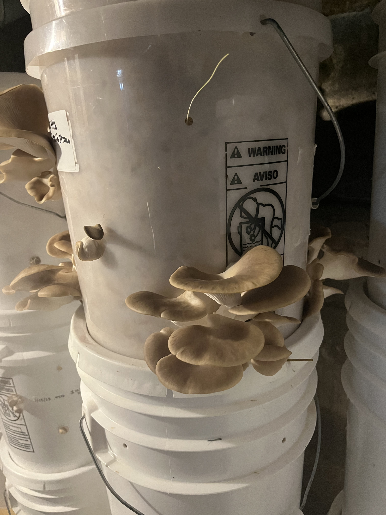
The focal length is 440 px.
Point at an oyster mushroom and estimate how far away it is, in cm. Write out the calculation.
Position in the image: (232, 277)
Endpoints: (172, 285), (281, 264)
Size in pixels = √((281 − 172)² + (285 − 264)²) = 111 px
Actual size ≈ 10.5 cm
Depth = focal length × actual size ÷ size in pixels = 440 × 10.5 ÷ 111 = 41.6 cm
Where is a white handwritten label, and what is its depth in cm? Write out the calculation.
Position in the image: (62, 141)
Endpoints: (56, 110), (69, 171)
Size in pixels = √((69 − 56)² + (171 − 110)²) = 62 px
Actual size ≈ 7.1 cm
Depth = focal length × actual size ÷ size in pixels = 440 × 7.1 ÷ 62 = 50.4 cm
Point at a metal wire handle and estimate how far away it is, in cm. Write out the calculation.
Position in the image: (321, 100)
Endpoints: (272, 18), (337, 185)
Size in pixels = √((337 − 272)² + (185 − 18)²) = 179 px
Actual size ≈ 18.0 cm
Depth = focal length × actual size ÷ size in pixels = 440 × 18.0 ÷ 179 = 44.2 cm
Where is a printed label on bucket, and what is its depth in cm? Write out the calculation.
Position in the image: (255, 195)
Endpoints: (234, 261), (259, 140)
Size in pixels = √((259 − 234)² + (261 − 140)²) = 124 px
Actual size ≈ 13.5 cm
Depth = focal length × actual size ÷ size in pixels = 440 × 13.5 ÷ 124 = 47.9 cm
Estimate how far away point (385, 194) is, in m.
0.595
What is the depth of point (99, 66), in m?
0.439
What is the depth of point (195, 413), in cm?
51.9
